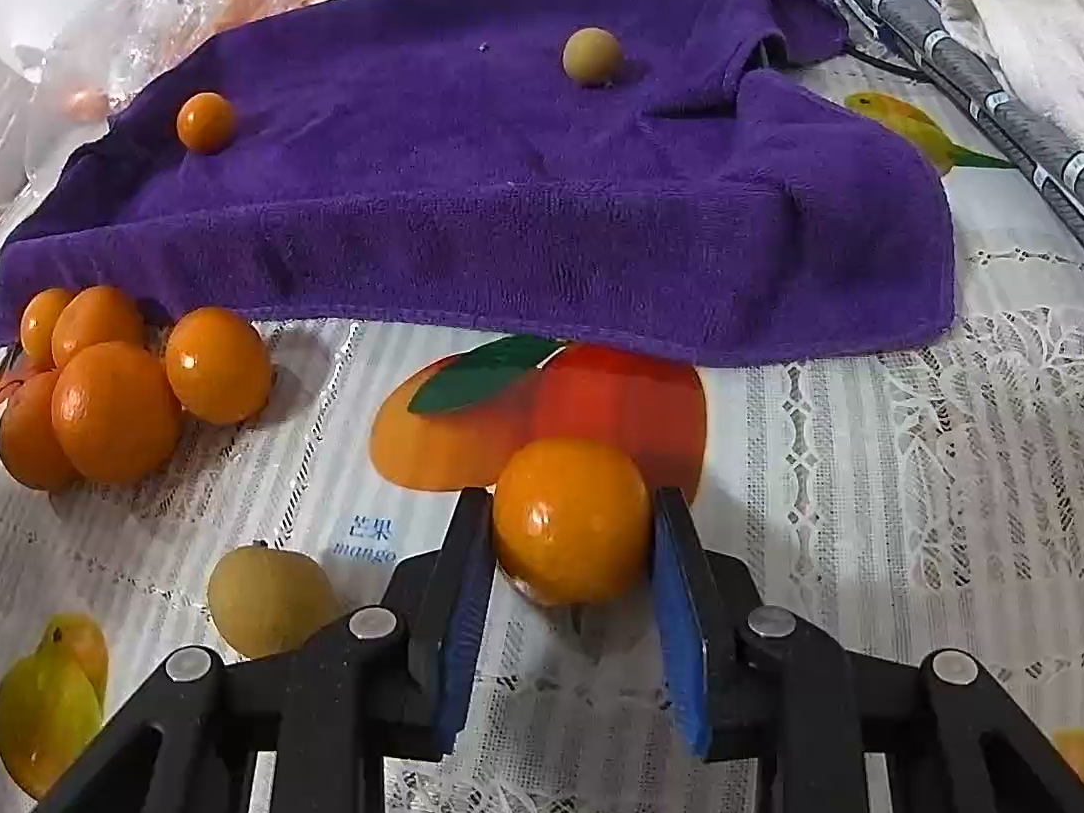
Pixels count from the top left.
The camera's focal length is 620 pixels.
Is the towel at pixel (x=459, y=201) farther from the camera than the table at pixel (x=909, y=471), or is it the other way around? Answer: the towel
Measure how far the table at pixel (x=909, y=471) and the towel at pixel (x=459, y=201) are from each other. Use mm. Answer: 124 millimeters
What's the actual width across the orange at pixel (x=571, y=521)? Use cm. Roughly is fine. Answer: 3 centimeters
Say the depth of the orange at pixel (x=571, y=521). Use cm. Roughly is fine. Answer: 10 centimeters
